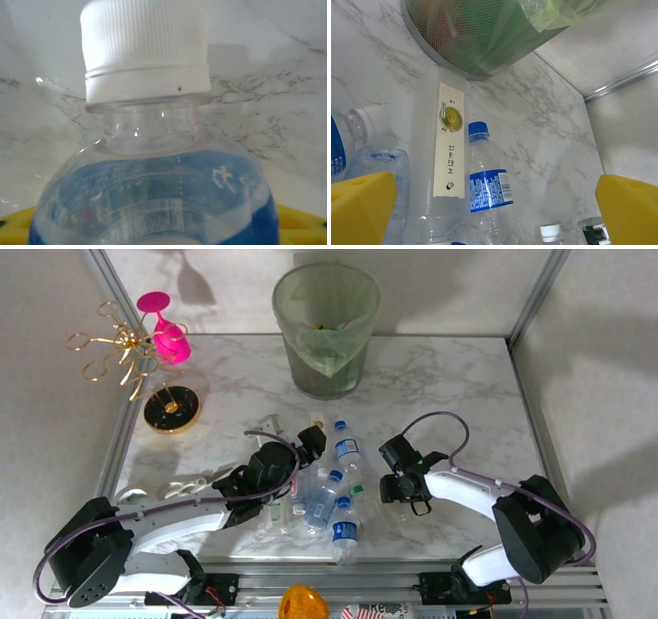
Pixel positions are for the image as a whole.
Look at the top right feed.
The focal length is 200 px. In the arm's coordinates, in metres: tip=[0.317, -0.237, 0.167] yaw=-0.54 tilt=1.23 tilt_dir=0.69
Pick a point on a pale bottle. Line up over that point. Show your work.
Pale bottle: at (446, 153)
Going straight down, the gripper lands at: (396, 210)
Error right in the picture ~ 0.024 m
Error up in the picture ~ 0.053 m
Picture right, in the arm's axes = (cos(yaw), sin(yaw)) = (cos(-0.54), sin(-0.54)) = (0.858, -0.514)
Picture up, in the arm's axes = (-sin(yaw), cos(yaw)) = (0.514, 0.858)
Move = error right * picture right + error up * picture up = 0.024 * (0.858, -0.514) + 0.053 * (0.514, 0.858) = (0.048, 0.033) m
Goal = tip + move = (0.317, -0.237) + (0.048, 0.033) = (0.365, -0.204) m
Length of the move = sqrt(0.048**2 + 0.033**2) = 0.058 m
Lined up already (within 0.02 m)? 0.058 >= 0.02, so no
